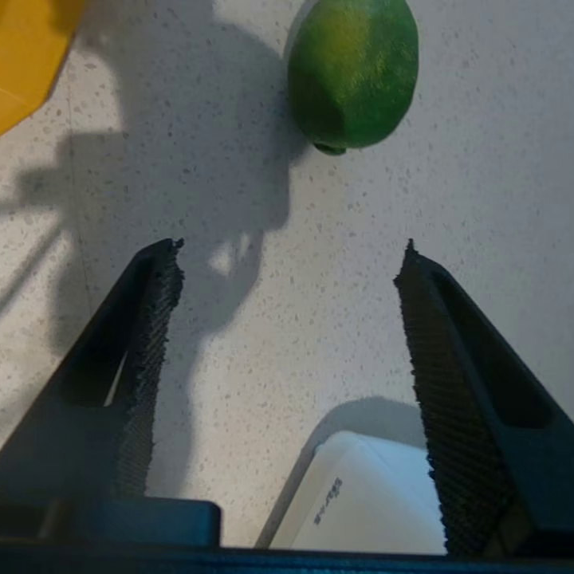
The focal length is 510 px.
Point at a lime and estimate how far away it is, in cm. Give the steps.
Location: (351, 72)
Edge pixels: (288, 77), (417, 77)
Size in pixels = 417 - 288 = 129 px
Real size ≈ 6.4 cm
Distance from the camera = focal length · real size / size in pixels = 510 · 6.4 / 129 = 25.3 cm
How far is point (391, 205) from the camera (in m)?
0.342
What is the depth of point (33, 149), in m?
0.241
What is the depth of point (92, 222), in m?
0.263
